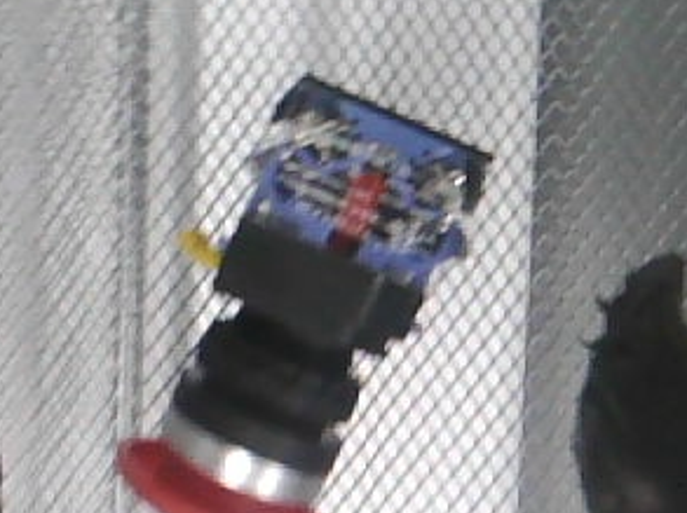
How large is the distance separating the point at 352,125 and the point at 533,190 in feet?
0.400

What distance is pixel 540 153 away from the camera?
0.288 m

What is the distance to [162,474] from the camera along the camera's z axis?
187mm

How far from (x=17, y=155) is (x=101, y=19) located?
41 millimetres

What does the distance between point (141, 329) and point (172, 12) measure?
8.2 cm

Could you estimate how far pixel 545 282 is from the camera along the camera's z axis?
0.293 m

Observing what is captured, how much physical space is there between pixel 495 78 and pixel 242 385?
0.131 m

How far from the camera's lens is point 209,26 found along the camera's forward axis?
289 millimetres

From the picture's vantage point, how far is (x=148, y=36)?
0.290 metres

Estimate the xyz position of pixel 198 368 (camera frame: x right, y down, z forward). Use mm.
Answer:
(-24, 19, 192)

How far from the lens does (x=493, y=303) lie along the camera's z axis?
0.965ft

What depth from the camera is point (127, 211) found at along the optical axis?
0.294 m

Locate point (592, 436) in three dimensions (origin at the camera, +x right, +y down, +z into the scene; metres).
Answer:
(0.023, 0.016, 0.108)

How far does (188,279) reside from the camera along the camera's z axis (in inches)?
11.68

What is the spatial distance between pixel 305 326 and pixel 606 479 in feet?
0.264

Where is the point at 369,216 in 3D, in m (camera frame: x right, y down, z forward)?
(0.004, -0.006, 0.176)

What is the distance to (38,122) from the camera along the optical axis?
0.945 feet
